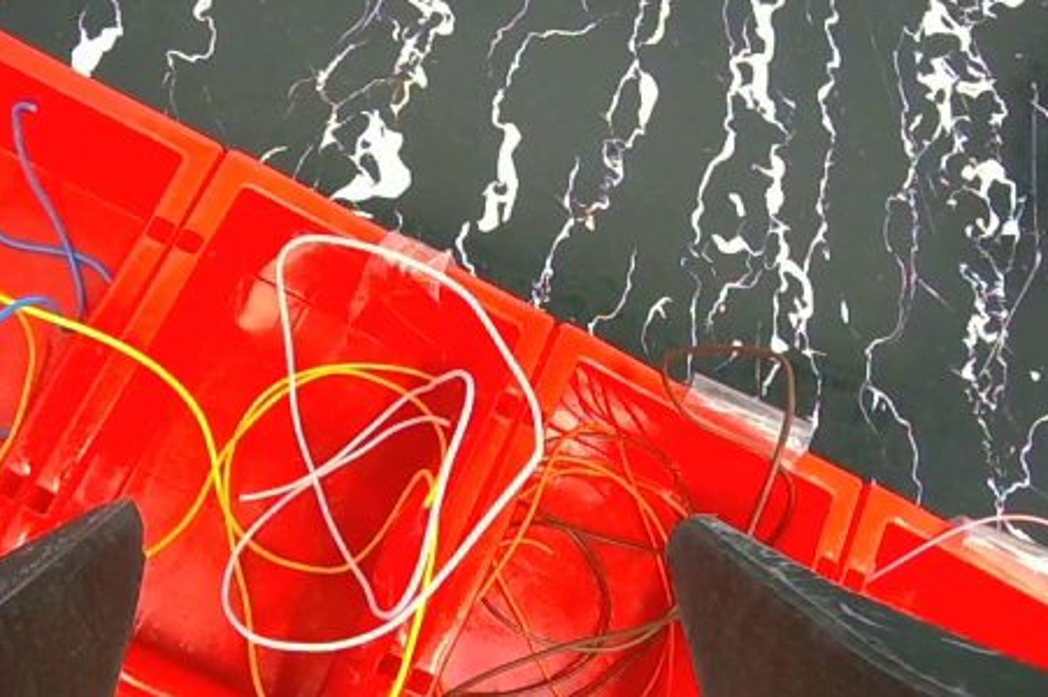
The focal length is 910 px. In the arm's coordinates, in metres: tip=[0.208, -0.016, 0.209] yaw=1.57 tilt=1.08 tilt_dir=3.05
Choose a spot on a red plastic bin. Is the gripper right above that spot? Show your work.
Red plastic bin: pixel (108, 435)
Going straight down, the gripper lands at: (318, 566)
Offset right in the image ~ -0.069 m
Offset up in the image ~ 0.035 m
Image right, in the arm's axes = (cos(yaw), sin(yaw)) = (cos(1.57), sin(1.57)) = (0.001, 1.000)
Image up, in the arm's axes = (-sin(yaw), cos(yaw)) = (-1.000, 0.001)
Move = offset right * image right + offset up * image up = -0.069 * (0.001, 1.000) + 0.035 * (-1.000, 0.001) = (-0.035, -0.069) m
New position = tip + move = (0.208, -0.016) + (-0.035, -0.069) = (0.173, -0.085) m
Length of the move = sqrt((-0.035)**2 + (-0.069)**2) = 0.077 m
Lined up (within 0.02 m)? 0.077 >= 0.02, so no
